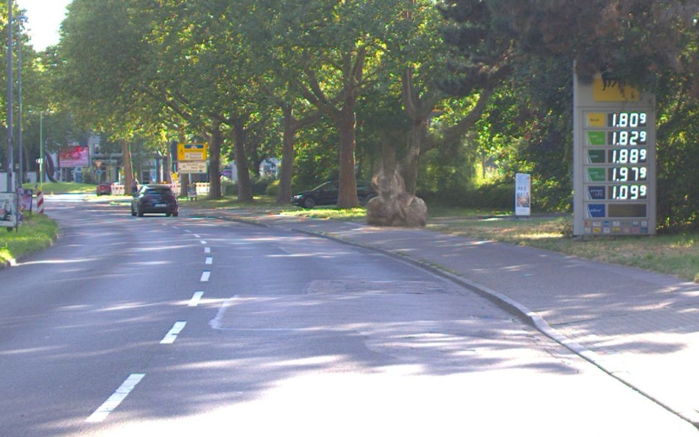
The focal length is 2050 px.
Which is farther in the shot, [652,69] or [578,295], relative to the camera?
[652,69]

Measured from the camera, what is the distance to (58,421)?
41.7 ft

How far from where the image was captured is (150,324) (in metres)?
21.5

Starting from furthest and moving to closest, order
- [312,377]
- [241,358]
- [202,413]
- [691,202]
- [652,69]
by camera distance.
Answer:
[691,202]
[652,69]
[241,358]
[312,377]
[202,413]

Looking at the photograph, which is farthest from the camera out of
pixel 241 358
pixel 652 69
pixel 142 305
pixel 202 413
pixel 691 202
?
pixel 691 202

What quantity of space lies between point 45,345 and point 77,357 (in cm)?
126

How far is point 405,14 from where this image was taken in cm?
7293

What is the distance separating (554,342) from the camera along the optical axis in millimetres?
19809

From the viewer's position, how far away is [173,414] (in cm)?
1325

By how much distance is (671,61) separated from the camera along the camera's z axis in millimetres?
42698

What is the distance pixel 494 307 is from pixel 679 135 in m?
21.2

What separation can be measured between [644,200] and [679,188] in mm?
1089

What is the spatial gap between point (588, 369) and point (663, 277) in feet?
39.3

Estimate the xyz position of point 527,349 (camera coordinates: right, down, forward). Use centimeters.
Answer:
(163, 119, 1864)

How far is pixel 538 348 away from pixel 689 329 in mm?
2604

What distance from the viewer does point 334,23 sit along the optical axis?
78443 millimetres

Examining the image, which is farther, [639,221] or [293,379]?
[639,221]

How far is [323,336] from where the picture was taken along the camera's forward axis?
19.7 m

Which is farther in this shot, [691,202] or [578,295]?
[691,202]

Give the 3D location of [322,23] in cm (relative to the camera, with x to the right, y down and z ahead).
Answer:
(-100, -707, 7455)

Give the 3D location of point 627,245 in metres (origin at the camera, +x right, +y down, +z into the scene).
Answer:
(5.25, 0.51, 38.51)

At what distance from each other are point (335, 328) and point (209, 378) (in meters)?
5.22

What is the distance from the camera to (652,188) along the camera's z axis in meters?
44.0
